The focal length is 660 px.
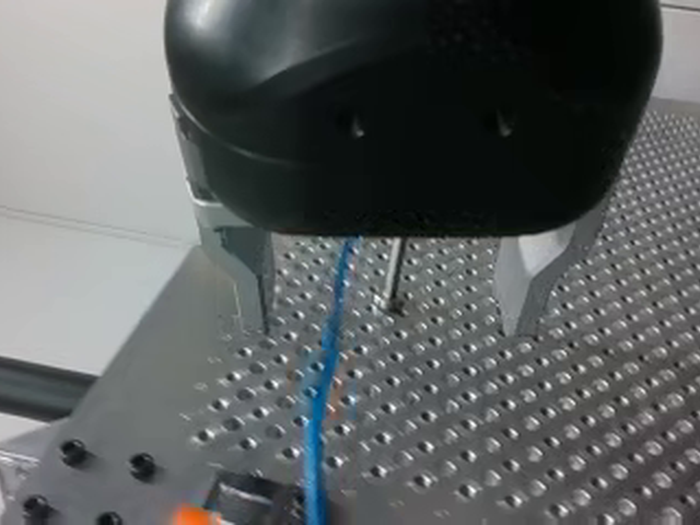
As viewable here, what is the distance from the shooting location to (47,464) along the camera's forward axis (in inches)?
10.92

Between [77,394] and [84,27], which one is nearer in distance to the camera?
[77,394]

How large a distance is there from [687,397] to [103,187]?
4.837 ft

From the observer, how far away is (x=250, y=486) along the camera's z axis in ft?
0.899

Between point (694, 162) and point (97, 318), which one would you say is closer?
point (694, 162)

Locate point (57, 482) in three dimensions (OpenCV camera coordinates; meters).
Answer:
(-0.120, 0.091, 0.271)

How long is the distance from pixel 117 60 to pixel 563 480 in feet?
4.444

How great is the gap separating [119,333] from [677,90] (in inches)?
46.11

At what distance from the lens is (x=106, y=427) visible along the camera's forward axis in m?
0.298

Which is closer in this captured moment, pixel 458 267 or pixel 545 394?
pixel 545 394

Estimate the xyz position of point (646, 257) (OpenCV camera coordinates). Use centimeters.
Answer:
(21.5, -0.4, 48.9)

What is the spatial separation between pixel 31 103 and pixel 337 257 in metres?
1.327

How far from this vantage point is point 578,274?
45.7 cm

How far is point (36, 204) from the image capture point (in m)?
1.654

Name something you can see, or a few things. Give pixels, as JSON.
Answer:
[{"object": "dark block", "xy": [250, 504]}]

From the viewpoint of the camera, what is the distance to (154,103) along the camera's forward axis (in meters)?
1.446

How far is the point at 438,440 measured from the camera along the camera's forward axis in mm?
316

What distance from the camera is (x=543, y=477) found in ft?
0.999
